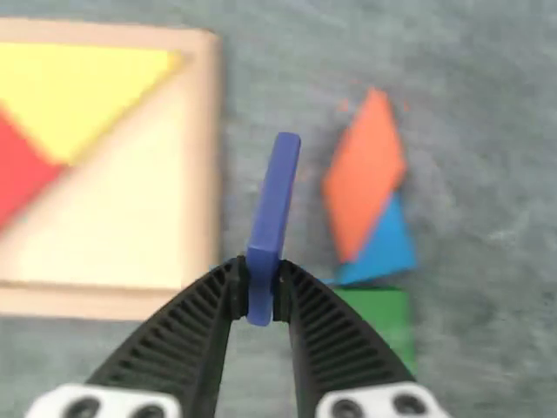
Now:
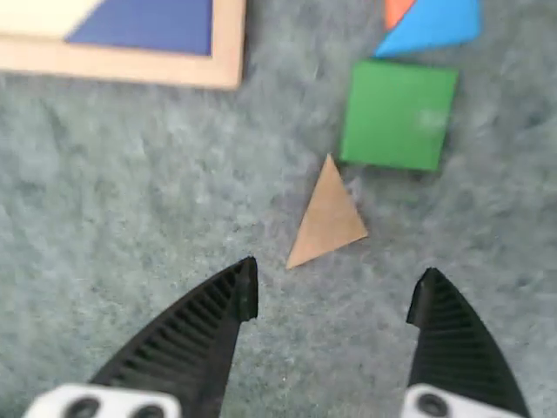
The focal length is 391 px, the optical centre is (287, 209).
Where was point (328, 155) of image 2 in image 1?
hidden
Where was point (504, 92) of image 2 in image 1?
[450, 298]
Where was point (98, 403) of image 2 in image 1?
on the gripper
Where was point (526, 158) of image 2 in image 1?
[485, 349]
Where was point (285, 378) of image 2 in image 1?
out of view
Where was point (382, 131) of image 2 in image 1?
hidden
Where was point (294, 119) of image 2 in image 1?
[283, 337]
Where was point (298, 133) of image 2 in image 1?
[288, 349]
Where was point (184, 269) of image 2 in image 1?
out of view
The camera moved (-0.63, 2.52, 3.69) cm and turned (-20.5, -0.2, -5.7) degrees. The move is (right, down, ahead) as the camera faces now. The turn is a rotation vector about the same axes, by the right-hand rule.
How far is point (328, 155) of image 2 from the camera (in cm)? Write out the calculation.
Same point in image 1: hidden, so can't triangulate
Depth ≈ 14.6 cm
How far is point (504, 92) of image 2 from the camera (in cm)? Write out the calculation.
Same point in image 1: (450, 298)
Lens distortion: small
With the camera's turn undone = (450, 298) rotated by (20.5, 0.2, 5.7) degrees = (445, 172)
Shift in y = 172 - 92 = 80 px
Pixels from centre = 172 - 209 = -37 px
Depth = (focal length × move down - pixels from centre × move ahead) / shift = (391 × 2.52 - (-37) × 3.69) / 80 = (985.32 - (-136.53)) / 80 = 1121.85 / 80 = 14.0 cm
